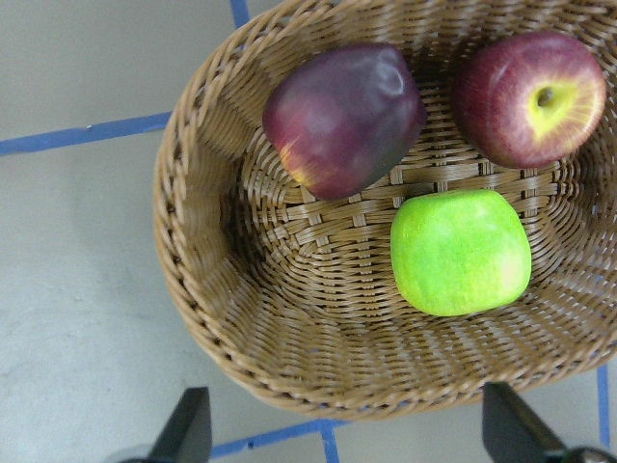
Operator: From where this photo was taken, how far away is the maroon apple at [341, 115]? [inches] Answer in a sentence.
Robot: The z-distance from the camera to the maroon apple at [341, 115] is 8.7in.
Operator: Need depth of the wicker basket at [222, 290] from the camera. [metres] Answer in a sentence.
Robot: The z-distance from the camera to the wicker basket at [222, 290] is 0.259m.
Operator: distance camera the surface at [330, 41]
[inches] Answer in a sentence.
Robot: Looking through the camera, the surface at [330, 41] is about 10.0in away.
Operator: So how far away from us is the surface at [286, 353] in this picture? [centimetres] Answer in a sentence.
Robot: From where the picture was taken, the surface at [286, 353] is about 26.8cm away.
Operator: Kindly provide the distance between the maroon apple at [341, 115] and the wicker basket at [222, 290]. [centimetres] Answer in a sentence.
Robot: distance from the maroon apple at [341, 115] to the wicker basket at [222, 290] is roughly 12.0cm
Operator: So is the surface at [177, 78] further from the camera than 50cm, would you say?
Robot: no
